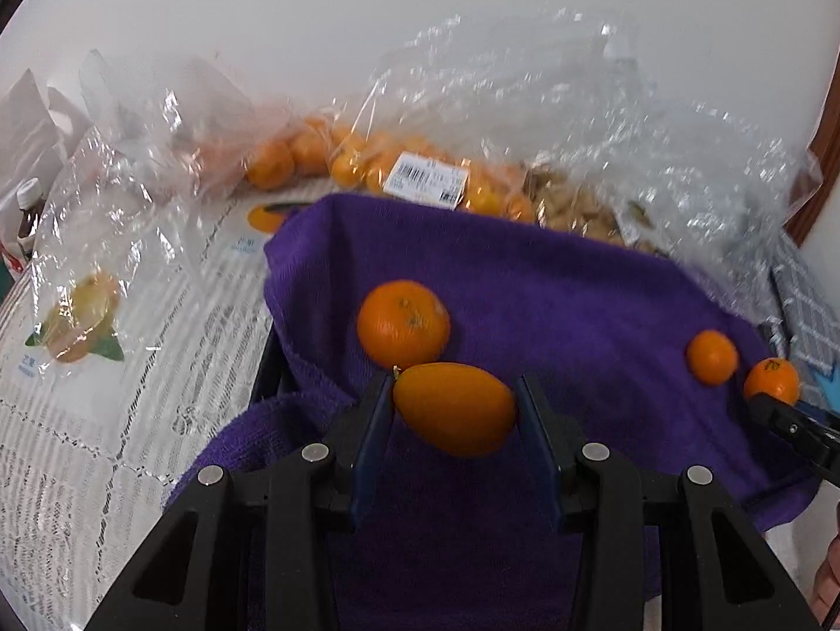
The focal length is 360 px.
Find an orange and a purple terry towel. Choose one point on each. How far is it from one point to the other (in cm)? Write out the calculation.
Orange: pixel (458, 407), depth: about 10.8 cm
Purple terry towel: pixel (454, 555), depth: about 10.6 cm
Difference in the image plane: about 6.0 cm
Depth difference = 10.8 - 10.6 = 0.2 cm
Total distance = sqrt(difference in the image plane^2 + depth difference^2) = sqrt(6.0^2 + 0.2^2) = 6.0 cm
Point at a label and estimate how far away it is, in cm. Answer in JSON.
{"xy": [416, 179], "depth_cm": 26.2}
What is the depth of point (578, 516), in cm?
6.4
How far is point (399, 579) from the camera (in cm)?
9.4
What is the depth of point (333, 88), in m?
0.300
